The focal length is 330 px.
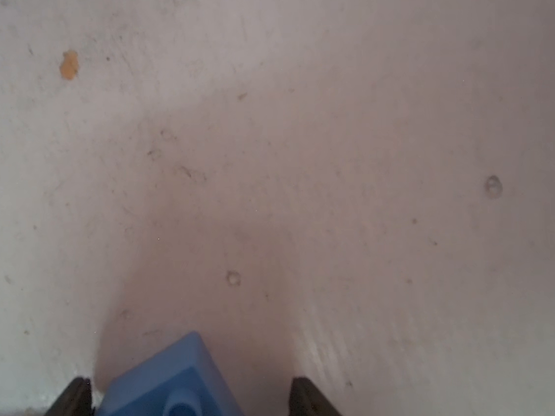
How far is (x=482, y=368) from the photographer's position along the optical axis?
117 millimetres

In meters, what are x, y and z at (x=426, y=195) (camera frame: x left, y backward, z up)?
(-0.040, -0.110, 0.003)

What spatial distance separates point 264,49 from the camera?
97mm

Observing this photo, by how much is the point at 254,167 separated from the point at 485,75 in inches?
2.66

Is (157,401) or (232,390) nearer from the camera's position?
(157,401)

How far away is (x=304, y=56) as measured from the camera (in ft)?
0.327

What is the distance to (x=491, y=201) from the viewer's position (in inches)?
4.49

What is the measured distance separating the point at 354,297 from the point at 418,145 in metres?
0.045

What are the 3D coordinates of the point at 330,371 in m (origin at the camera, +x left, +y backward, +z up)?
(-0.014, -0.108, -0.046)

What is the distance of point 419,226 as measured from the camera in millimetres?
110

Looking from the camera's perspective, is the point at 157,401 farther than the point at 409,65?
No

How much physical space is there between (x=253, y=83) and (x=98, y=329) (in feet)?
0.274

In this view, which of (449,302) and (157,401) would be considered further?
(449,302)

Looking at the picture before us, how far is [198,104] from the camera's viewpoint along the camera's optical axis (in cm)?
9.3

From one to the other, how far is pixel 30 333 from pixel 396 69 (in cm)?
13.0

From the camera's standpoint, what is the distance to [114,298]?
0.091 metres

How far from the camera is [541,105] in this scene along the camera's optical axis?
0.115 m

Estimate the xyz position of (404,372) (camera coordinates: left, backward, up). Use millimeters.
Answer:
(-35, -112, -46)

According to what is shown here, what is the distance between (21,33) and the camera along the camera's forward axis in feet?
0.262

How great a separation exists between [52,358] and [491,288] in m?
0.132

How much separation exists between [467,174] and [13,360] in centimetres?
14.5
